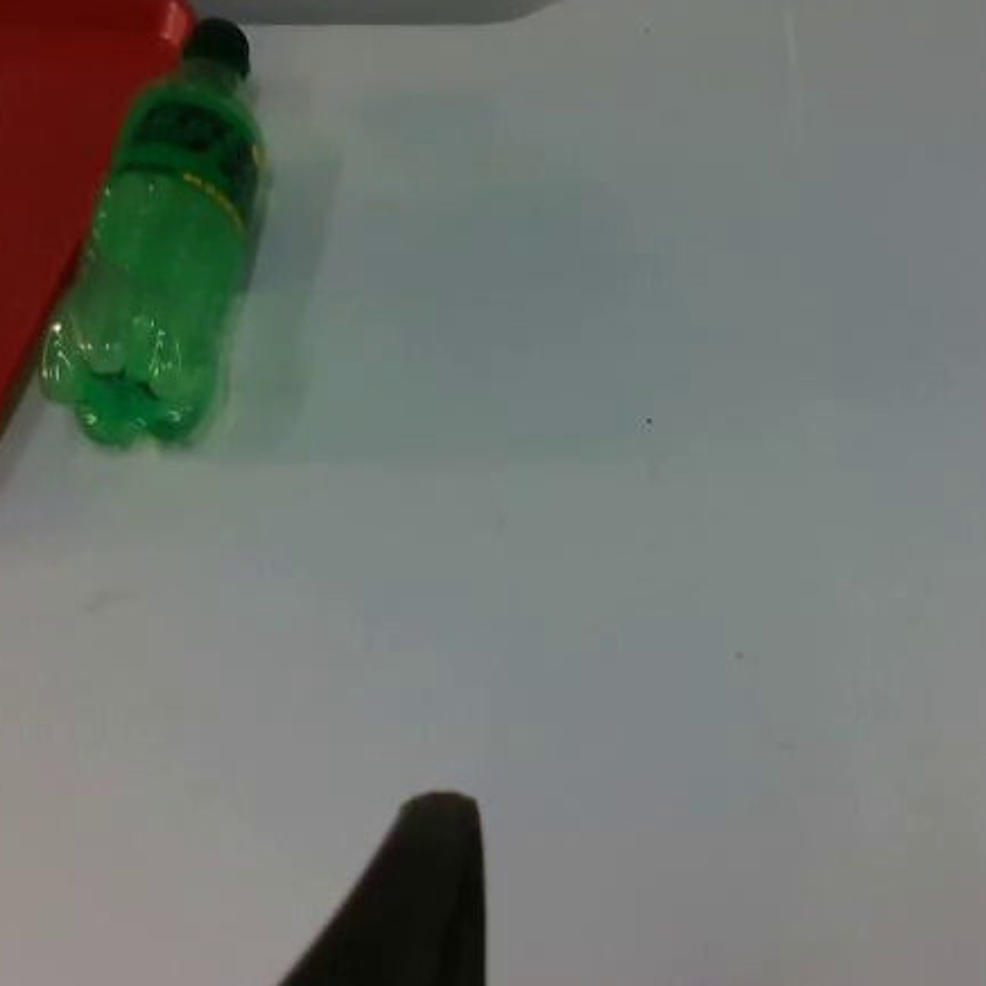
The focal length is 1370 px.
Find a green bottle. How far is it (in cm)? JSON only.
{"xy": [141, 324], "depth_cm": 50.8}
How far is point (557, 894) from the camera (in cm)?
41.0
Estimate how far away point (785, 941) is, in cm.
39.9
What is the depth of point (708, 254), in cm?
59.8
